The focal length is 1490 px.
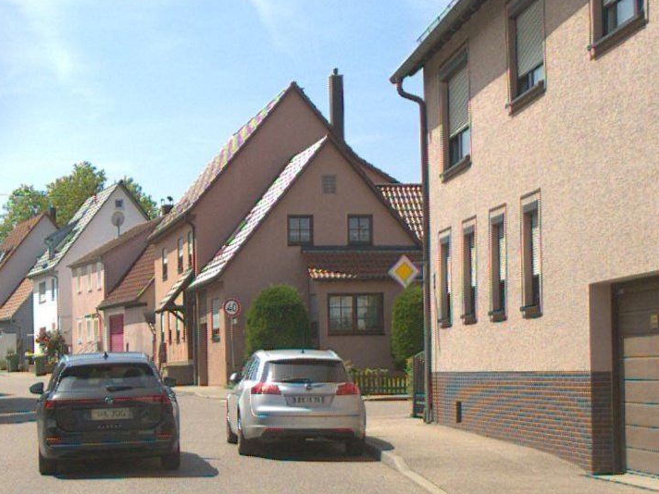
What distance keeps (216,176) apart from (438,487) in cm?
4032

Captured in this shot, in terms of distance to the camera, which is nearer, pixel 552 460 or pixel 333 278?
pixel 552 460

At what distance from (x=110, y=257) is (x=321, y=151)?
2781cm

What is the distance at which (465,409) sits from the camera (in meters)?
24.8

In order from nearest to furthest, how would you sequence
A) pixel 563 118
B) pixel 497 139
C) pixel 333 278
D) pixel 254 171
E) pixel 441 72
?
pixel 563 118 → pixel 497 139 → pixel 441 72 → pixel 333 278 → pixel 254 171

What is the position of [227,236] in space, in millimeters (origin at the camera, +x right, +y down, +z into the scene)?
(-3805, -393, 55671)

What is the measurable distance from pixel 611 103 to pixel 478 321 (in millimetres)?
6936

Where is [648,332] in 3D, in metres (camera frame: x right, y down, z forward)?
(3.60, 0.94, 17.33)

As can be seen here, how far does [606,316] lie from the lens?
59.2 ft

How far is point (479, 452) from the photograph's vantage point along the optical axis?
19.3m

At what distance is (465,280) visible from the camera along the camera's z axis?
2453 centimetres

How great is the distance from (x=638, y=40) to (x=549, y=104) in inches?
140

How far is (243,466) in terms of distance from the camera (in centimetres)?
1858

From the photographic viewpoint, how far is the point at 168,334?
206ft

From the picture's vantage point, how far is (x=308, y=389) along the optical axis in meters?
20.7

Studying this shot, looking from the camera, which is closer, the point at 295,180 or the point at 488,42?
the point at 488,42

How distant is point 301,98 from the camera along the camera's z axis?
56.8 metres

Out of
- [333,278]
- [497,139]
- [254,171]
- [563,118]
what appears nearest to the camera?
[563,118]

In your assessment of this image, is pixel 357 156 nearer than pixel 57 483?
No

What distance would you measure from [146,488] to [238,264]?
3482 cm

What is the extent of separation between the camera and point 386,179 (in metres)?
54.3

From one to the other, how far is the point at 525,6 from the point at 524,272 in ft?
11.4

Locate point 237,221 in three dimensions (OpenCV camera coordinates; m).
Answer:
(-3.45, -0.90, 55.83)
